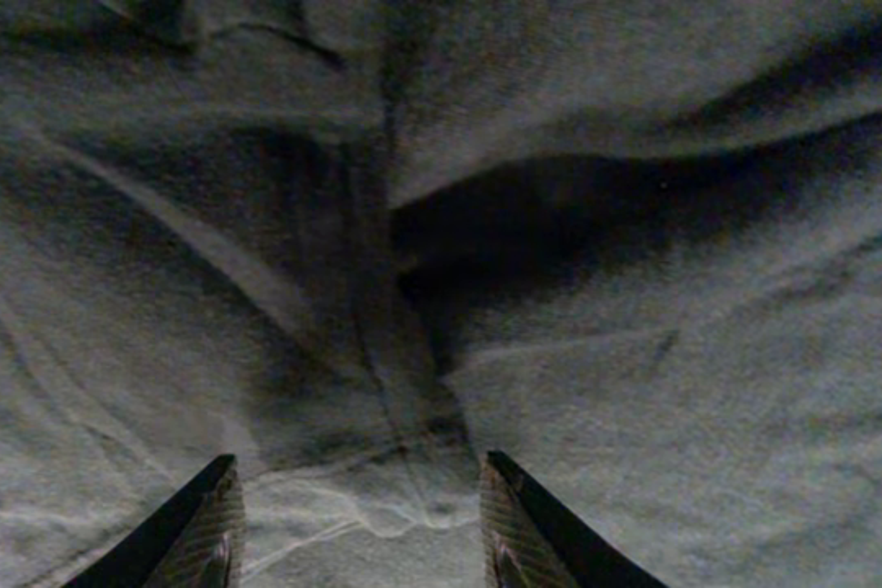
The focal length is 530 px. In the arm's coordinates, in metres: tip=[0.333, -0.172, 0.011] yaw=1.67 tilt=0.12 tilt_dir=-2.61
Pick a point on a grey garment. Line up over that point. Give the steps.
Grey garment: at (133, 307)
Going straight down, the gripper lands at: (364, 452)
Gap right in the picture ≈ -0.040 m
Gap up in the picture ≈ 0.030 m
Picture right, in the arm's axes = (cos(yaw), sin(yaw)) = (cos(1.67), sin(1.67)) = (-0.099, 0.995)
Picture up, in the arm's axes = (-sin(yaw), cos(yaw)) = (-0.995, -0.099)
Move = gap right × picture right + gap up × picture up = -0.040 × (-0.099, 0.995) + 0.030 × (-0.995, -0.099) = (-0.026, -0.043) m
Target = tip + move = (0.333, -0.172) + (-0.026, -0.043) = (0.307, -0.215) m
Distance to move = √((-0.026)² + (-0.043)²) = 0.050 m
Lined up before moving (within 0.02 m)? 0.050 ≥ 0.02, so no
